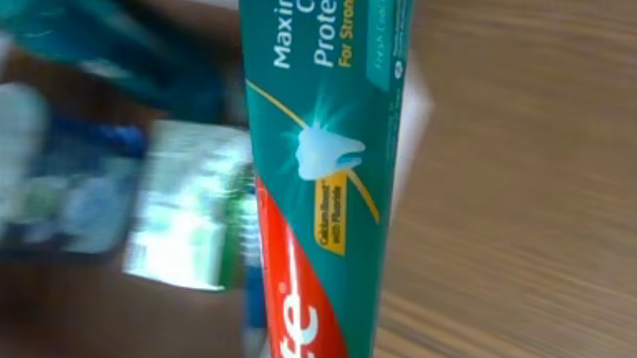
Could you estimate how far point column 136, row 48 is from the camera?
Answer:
About 24.9 cm
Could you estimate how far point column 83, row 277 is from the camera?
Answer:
About 32.2 cm
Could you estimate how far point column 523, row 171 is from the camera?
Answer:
About 25.7 cm
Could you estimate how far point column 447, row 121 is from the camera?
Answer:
About 27.3 cm
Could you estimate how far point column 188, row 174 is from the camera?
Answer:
About 28.0 cm
